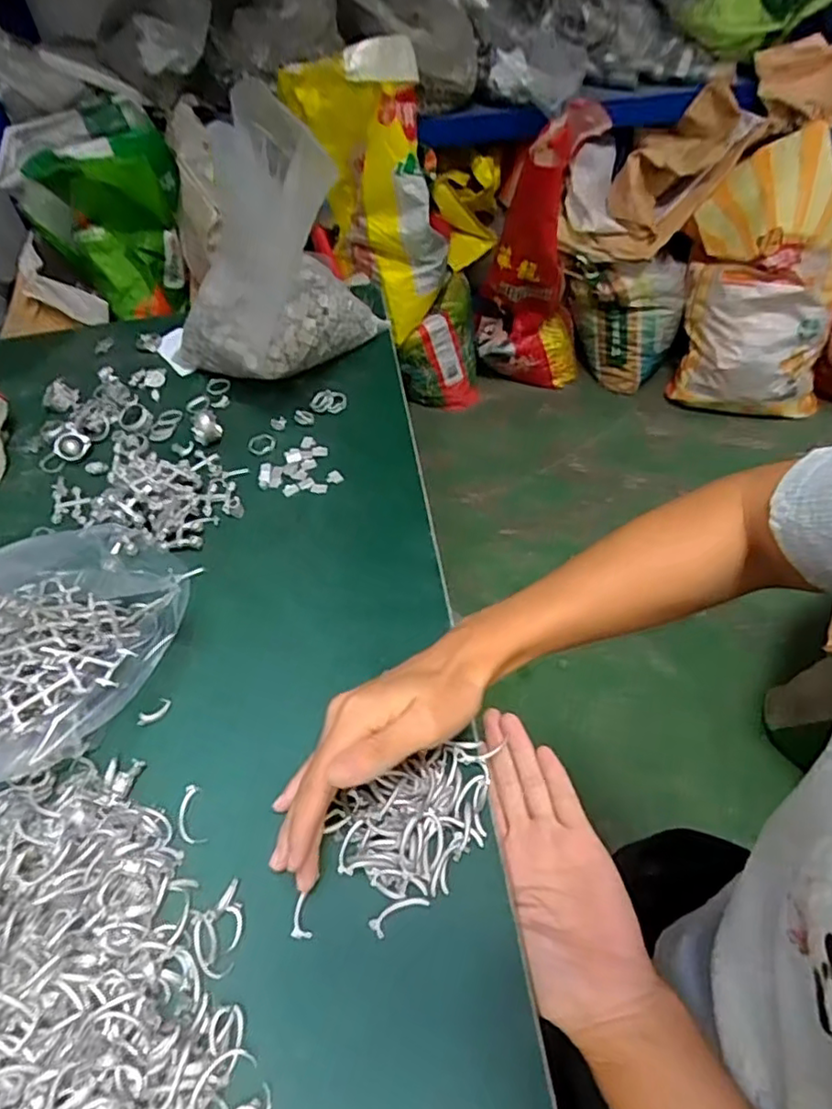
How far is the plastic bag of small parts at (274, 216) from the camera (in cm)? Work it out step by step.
Edges: (259, 78), (259, 379)
Actual size ≈ 25.4 cm
Size in pixels = 379 - 78 = 301 px
Focal length ≈ 630 px
Depth = focal length × actual size / size in pixels = 630 × 25.4 / 301 = 53.2 cm
